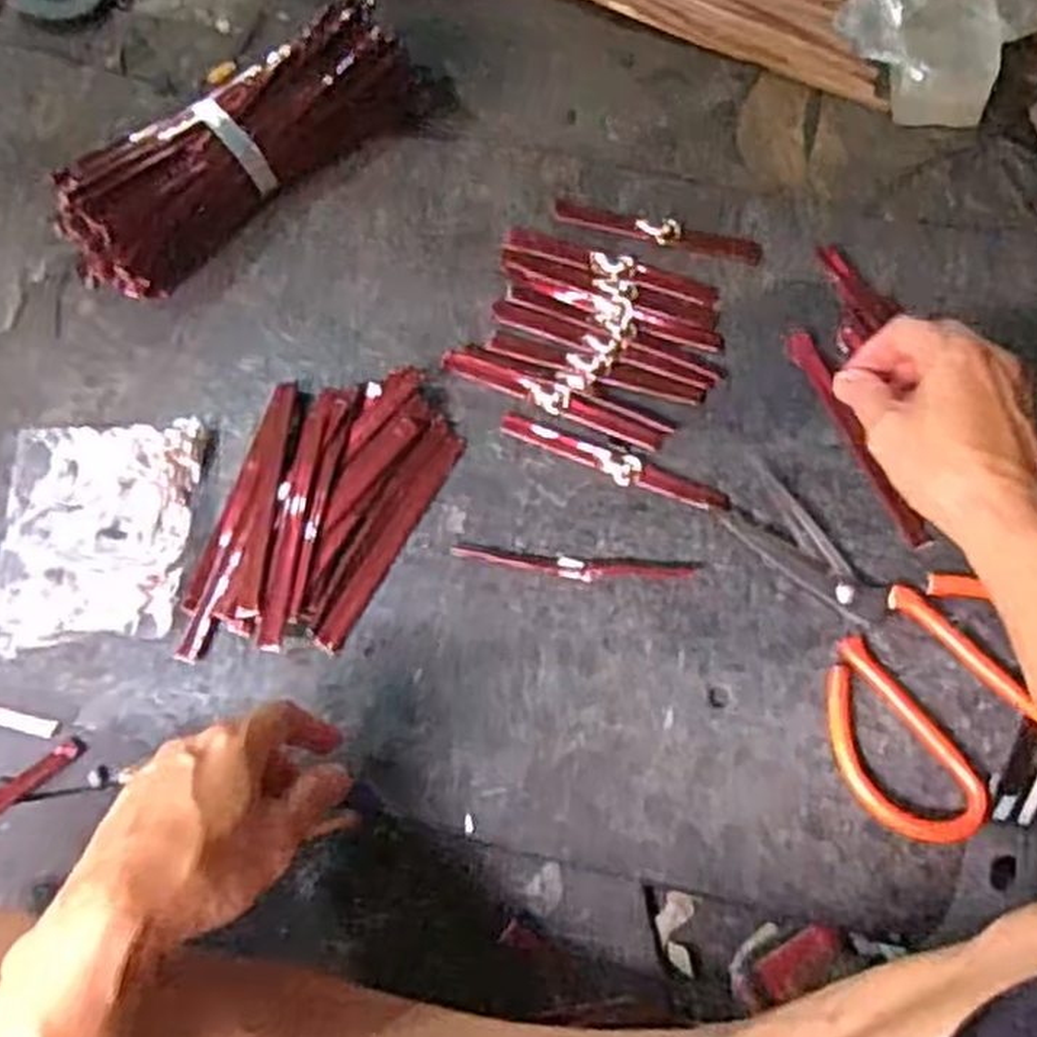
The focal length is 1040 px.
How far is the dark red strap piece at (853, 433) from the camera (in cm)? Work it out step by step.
Endpoints: (791, 331), (925, 546)
Real span ~ 14.9 cm
Apparent span = sqrt((925 - 791)**2 + (546 - 331)**2) = 253 px
Distance = focal length * real span / apparent span = 1040 * 14.9 / 253 = 61.2 cm
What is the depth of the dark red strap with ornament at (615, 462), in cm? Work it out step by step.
Endpoints: (501, 426), (731, 505)
Real span ~ 14.6 cm
Apparent span = sqrt((731 - 501)**2 + (505 - 426)**2) = 243 px
Distance = focal length * real span / apparent span = 1040 * 14.6 / 243 = 62.5 cm
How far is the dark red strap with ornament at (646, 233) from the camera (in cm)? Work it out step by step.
Endpoints: (554, 210), (762, 252)
Real span ~ 13.7 cm
Apparent span = sqrt((762 - 554)**2 + (252 - 210)**2) = 212 px
Distance = focal length * real span / apparent span = 1040 * 13.7 / 212 = 67.2 cm
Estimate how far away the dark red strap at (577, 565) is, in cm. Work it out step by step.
Endpoints: (454, 555), (695, 575)
Real span ~ 13.8 cm
Apparent span = sqrt((695 - 454)**2 + (575 - 555)**2) = 242 px
Distance = focal length * real span / apparent span = 1040 * 13.8 / 242 = 59.3 cm
